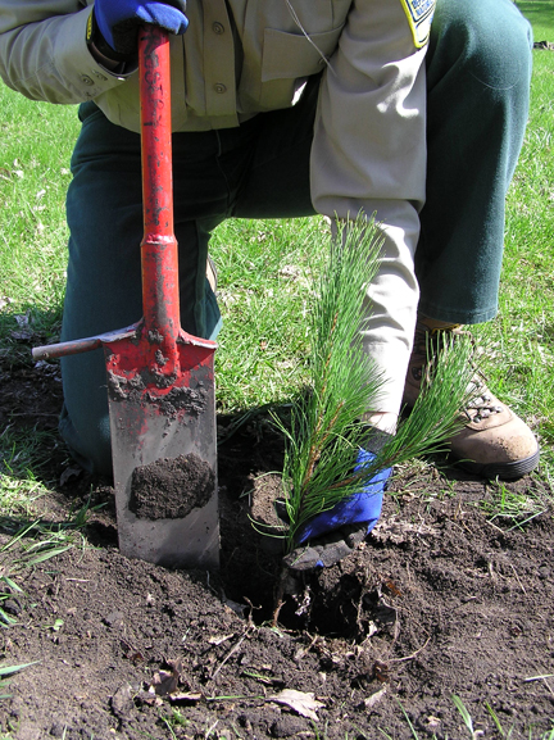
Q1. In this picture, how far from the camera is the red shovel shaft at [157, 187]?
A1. 1.20 meters

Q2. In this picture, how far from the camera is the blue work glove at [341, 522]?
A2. 1.28 meters

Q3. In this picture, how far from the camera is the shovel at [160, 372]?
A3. 1.29 meters

